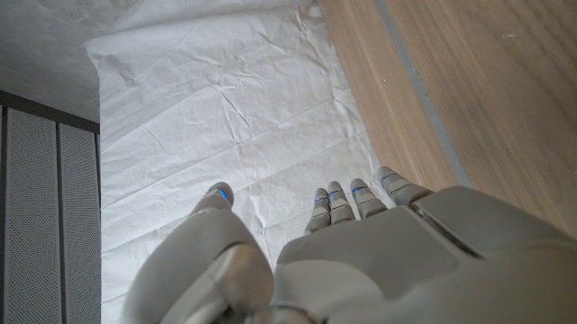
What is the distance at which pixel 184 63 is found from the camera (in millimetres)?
662

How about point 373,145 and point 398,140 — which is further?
point 373,145

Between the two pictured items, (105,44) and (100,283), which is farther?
(100,283)

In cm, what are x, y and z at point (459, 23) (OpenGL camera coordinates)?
(13.0, 10.4, -15.3)

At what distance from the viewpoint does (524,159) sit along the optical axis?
136 millimetres

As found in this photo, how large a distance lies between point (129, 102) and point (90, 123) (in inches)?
40.80

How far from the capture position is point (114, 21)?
34.50 inches

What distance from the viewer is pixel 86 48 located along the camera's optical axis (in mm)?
775

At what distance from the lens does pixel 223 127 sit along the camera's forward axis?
0.582 meters

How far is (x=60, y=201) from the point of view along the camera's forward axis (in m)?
1.092

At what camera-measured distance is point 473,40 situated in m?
0.146

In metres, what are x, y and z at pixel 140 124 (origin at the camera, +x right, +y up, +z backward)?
(-0.492, 0.144, -0.659)

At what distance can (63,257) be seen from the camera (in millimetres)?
1031

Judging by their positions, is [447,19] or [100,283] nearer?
[447,19]

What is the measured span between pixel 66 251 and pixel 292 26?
148.4 centimetres

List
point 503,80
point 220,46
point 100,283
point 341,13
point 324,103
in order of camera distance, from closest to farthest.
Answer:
point 503,80 < point 341,13 < point 324,103 < point 220,46 < point 100,283

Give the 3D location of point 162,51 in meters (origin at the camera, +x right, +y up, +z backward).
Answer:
(-0.442, 0.386, -0.696)

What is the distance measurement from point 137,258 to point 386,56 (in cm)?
73.4

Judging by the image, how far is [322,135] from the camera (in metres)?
0.517

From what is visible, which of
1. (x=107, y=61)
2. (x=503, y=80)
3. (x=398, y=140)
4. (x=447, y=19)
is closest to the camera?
(x=503, y=80)

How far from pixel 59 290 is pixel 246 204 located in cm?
120.7

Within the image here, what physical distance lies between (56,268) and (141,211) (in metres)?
0.894

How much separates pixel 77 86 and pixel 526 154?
1.705m
